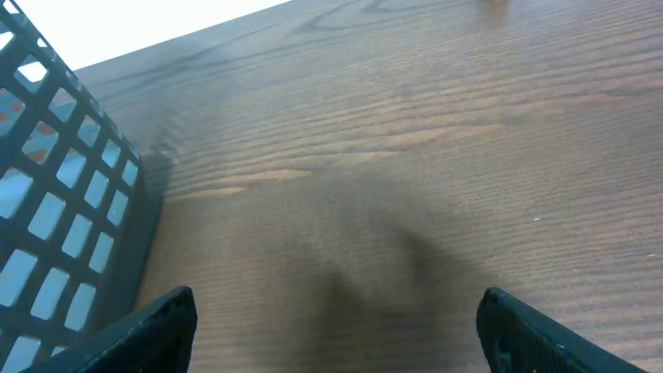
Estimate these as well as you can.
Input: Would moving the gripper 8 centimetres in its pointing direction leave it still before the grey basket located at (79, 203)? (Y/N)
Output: Y.
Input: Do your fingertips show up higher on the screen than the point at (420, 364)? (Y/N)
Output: Y.
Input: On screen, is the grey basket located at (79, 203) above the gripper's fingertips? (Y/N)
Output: Y.
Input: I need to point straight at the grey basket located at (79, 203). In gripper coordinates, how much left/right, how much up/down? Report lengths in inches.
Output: Shift 6.2 inches to the left and 1.1 inches down.
